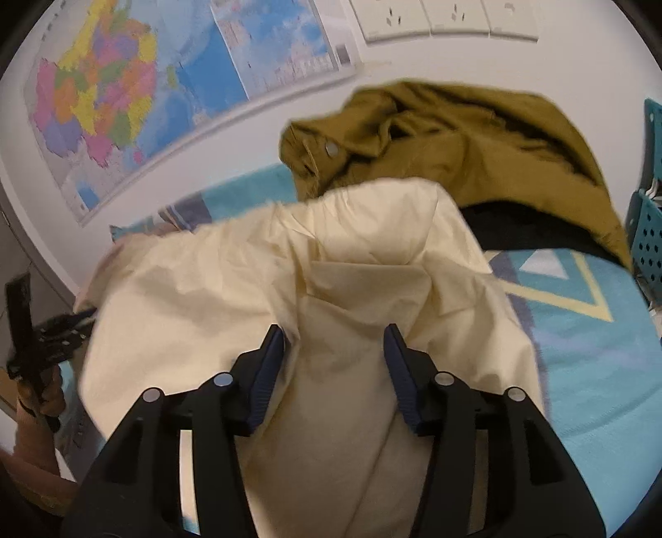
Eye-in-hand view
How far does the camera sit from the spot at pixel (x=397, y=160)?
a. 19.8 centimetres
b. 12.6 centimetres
a
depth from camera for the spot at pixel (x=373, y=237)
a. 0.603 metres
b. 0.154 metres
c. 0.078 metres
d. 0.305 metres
b
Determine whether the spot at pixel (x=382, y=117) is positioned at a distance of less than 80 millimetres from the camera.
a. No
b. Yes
a
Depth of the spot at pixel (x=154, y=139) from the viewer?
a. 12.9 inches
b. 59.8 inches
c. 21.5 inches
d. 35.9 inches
a
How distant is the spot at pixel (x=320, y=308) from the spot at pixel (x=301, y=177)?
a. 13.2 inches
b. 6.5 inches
b
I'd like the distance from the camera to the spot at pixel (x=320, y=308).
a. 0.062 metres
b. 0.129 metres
b
